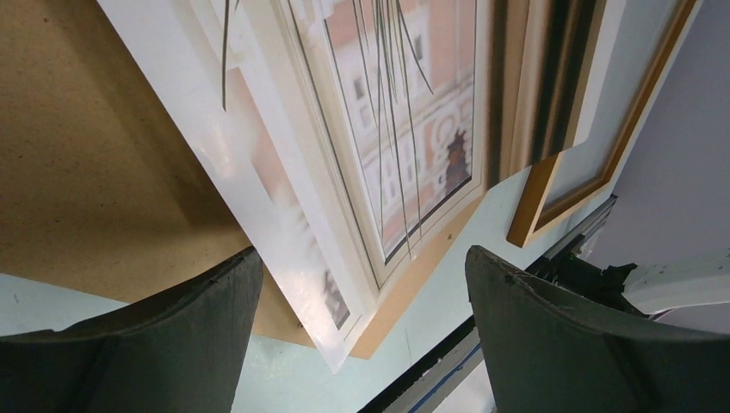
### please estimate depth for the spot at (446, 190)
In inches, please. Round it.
~10 in

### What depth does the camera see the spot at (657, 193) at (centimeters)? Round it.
~80 cm

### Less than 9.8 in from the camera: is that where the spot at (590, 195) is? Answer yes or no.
no

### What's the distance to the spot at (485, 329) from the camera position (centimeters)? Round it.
~13 cm

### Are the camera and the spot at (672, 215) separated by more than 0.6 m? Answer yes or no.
yes

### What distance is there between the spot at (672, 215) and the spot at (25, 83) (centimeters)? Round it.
~103 cm

